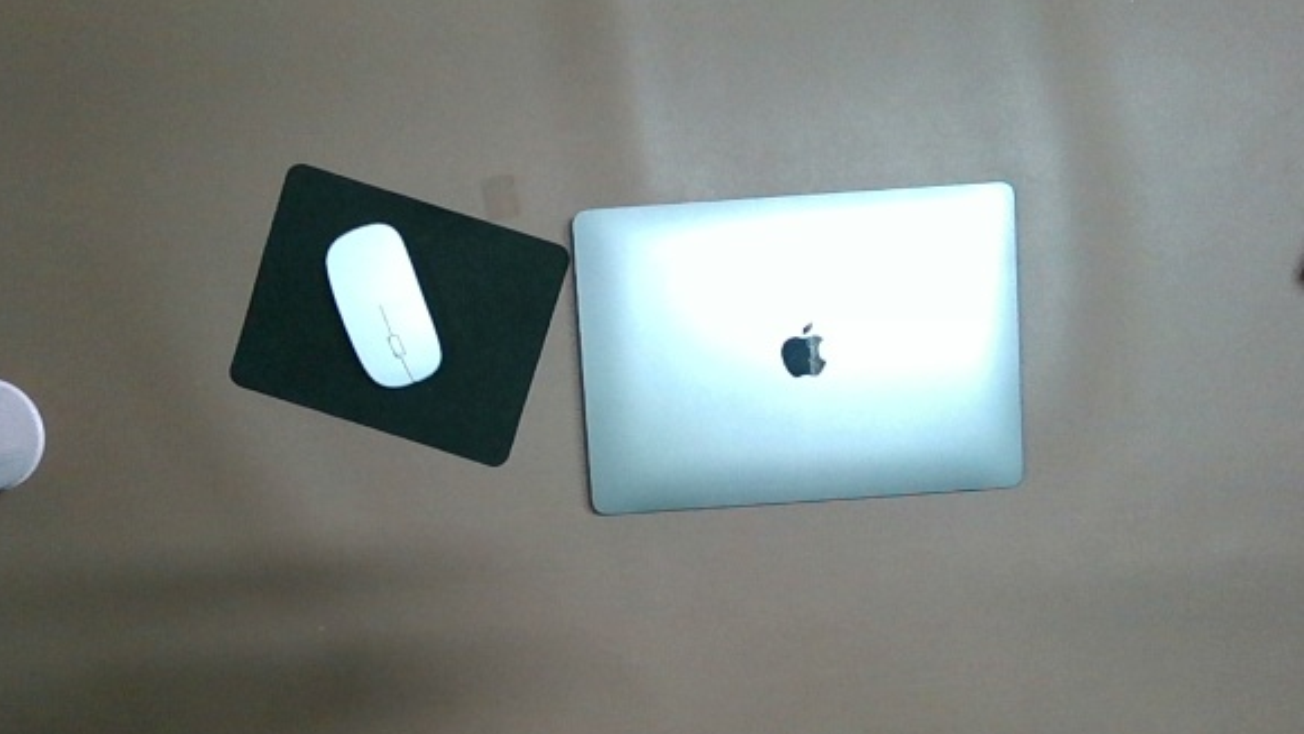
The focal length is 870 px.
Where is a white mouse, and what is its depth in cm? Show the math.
Position in the image: (378, 297)
Opposite edges: (354, 229), (409, 383)
Size in the image = √((409 - 354)² + (383 - 229)²) = 164 px
Physical size ≈ 11.1 cm
Distance from the camera = focal length · physical size / size in the image = 870 · 11.1 / 164 = 58.9 cm
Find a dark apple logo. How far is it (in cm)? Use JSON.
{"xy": [802, 358], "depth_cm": 60.3}
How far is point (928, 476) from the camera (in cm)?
60.9
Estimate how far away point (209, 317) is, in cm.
61.5
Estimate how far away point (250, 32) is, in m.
0.60
